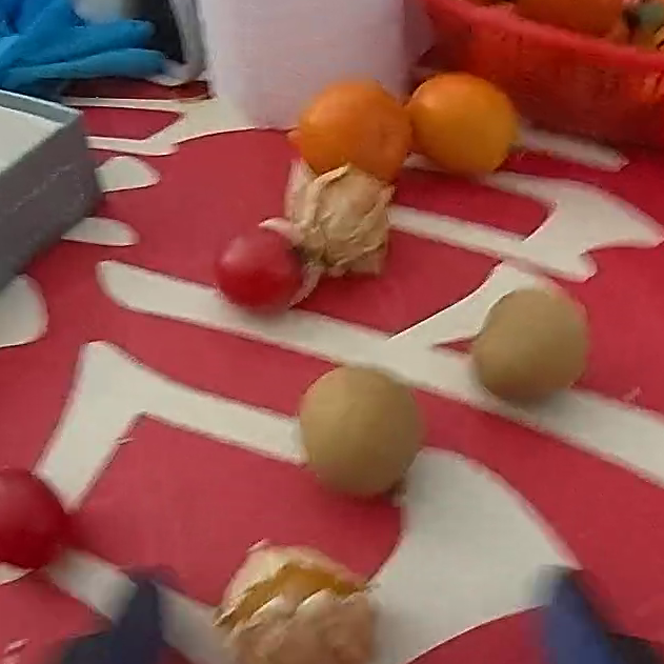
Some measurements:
> A curtain drawn across the picture starting from the left side would cover which first, the tangerine seen at (349, 126) or the tan fruit seen at (531, 345)?
the tangerine
> To carry something from the tangerine seen at (349, 126) over to the tan fruit seen at (531, 345), which direction in the camera image does the arm travel, left or right?
right
